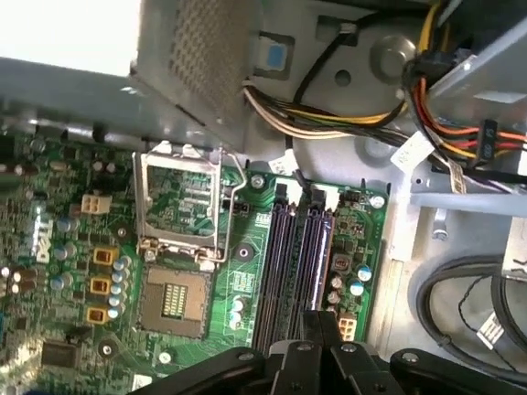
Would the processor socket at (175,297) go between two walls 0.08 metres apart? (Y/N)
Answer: Y
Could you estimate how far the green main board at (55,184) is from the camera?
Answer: ~21.5 centimetres
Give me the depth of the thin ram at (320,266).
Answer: ~19.7 centimetres
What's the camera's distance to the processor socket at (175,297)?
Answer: ~22.1 centimetres
